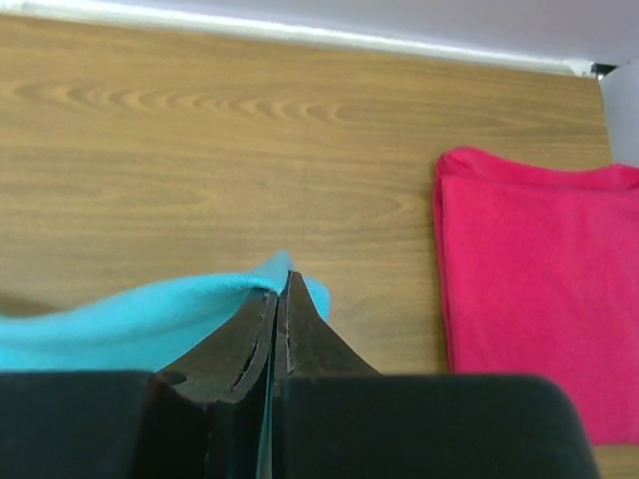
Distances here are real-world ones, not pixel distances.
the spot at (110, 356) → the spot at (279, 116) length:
216 millimetres
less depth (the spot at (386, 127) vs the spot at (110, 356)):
The spot at (110, 356)
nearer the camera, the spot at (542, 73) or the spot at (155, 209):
The spot at (155, 209)
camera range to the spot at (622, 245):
414 millimetres
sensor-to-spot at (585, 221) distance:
410 millimetres
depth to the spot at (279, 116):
391 millimetres
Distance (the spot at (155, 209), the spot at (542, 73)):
377 millimetres
